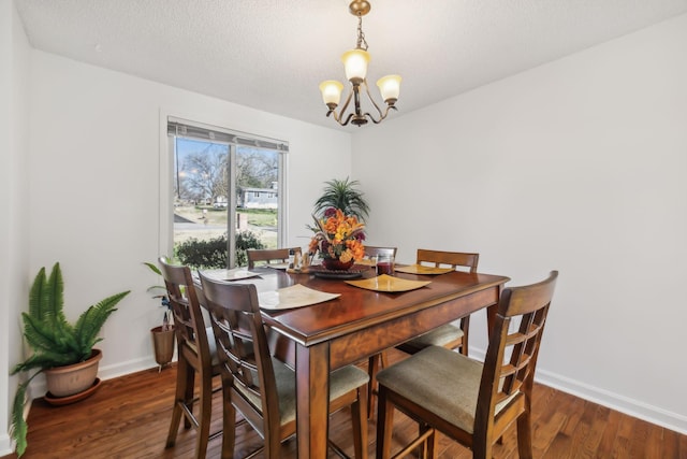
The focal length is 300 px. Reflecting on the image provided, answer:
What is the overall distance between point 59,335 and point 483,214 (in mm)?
3264

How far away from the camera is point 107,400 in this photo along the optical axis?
2037 millimetres

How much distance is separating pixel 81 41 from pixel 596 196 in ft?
12.0

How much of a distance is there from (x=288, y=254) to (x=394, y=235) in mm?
1523

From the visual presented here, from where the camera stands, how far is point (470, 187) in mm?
2744

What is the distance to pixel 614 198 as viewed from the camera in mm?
1979

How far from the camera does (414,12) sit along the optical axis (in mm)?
1683

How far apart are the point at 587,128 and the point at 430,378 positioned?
6.88 ft

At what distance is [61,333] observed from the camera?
6.18 ft

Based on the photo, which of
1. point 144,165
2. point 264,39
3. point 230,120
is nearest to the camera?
point 264,39

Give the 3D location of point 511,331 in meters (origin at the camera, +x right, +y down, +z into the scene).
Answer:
(1.40, 0.85, 2.47)

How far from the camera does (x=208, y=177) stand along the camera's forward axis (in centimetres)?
298

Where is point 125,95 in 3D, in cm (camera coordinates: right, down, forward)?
(-177, -109, 239)

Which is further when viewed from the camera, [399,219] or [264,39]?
[399,219]

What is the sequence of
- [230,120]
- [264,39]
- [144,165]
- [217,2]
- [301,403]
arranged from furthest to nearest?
[230,120], [144,165], [264,39], [217,2], [301,403]

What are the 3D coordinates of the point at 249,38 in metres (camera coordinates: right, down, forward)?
(-0.62, -1.25, 1.93)

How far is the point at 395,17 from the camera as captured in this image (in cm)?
172

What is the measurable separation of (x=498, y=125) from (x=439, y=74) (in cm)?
68

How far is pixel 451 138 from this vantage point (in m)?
2.90

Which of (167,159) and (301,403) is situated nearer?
(301,403)

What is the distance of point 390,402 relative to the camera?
1.28m

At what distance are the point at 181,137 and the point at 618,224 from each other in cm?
348

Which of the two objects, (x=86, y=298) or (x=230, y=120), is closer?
(x=86, y=298)
